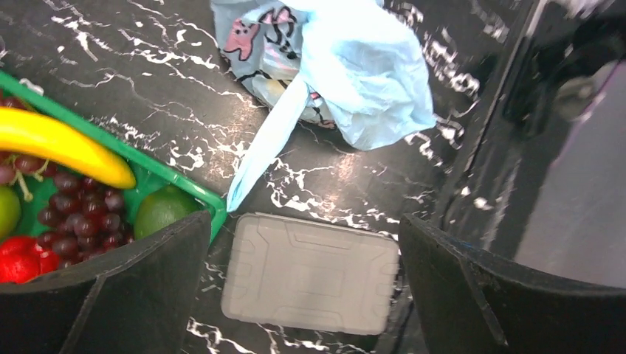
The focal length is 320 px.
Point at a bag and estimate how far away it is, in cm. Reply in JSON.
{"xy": [329, 63], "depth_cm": 28.5}
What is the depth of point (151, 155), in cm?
38.0
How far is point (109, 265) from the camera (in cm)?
8.1
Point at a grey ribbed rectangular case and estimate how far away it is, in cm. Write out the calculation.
Pixel: (314, 269)
Edges: (229, 263), (392, 291)
Span in the image = sqrt((392 - 229)^2 + (291 - 263)^2) = 165 px
Actual span: about 19.7 cm
Distance = focal length * actual span / span in the image = 320 * 19.7 / 165 = 38.2 cm
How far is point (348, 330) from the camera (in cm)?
37.8
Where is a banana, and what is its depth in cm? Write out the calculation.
Pixel: (35, 136)
Edges: (61, 164), (73, 128)
Span in the image = sqrt((73 - 61)^2 + (164 - 128)^2) = 38 px
Actual span: about 3.6 cm
Distance = focal length * actual span / span in the image = 320 * 3.6 / 38 = 30.3 cm
